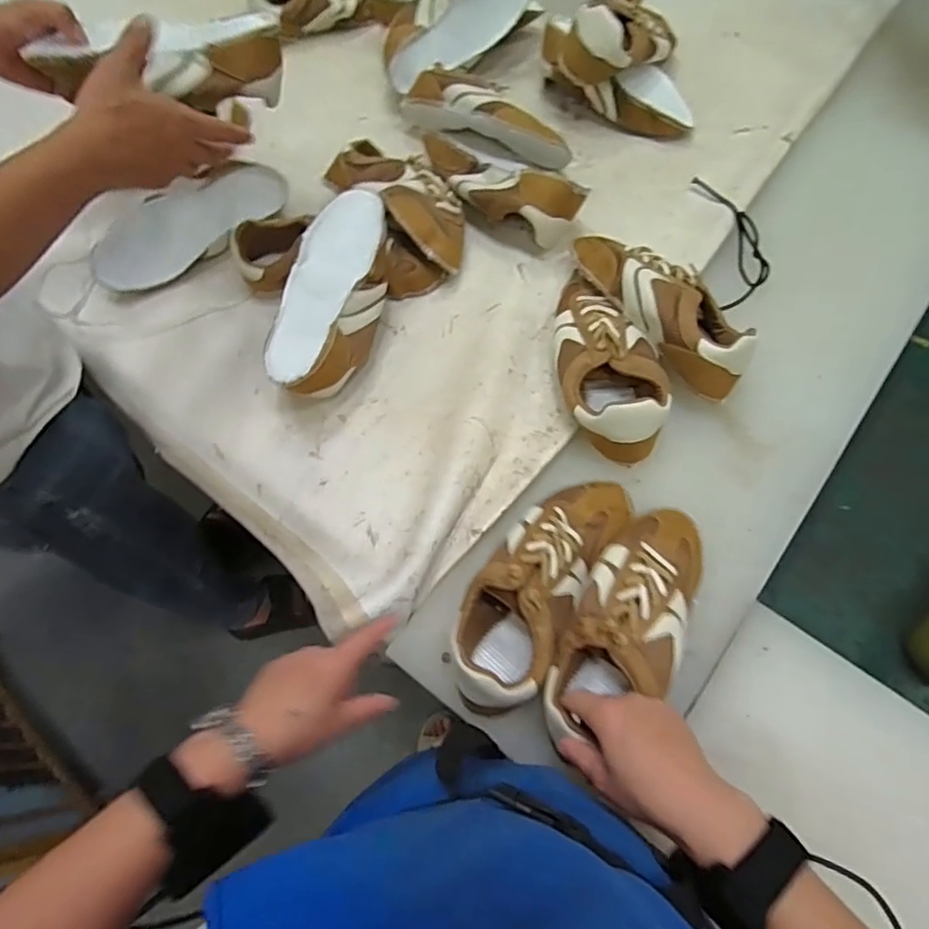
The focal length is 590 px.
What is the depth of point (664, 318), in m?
0.589
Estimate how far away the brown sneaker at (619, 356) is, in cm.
61.2
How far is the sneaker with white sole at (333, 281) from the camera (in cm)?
65.4
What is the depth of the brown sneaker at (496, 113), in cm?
77.7
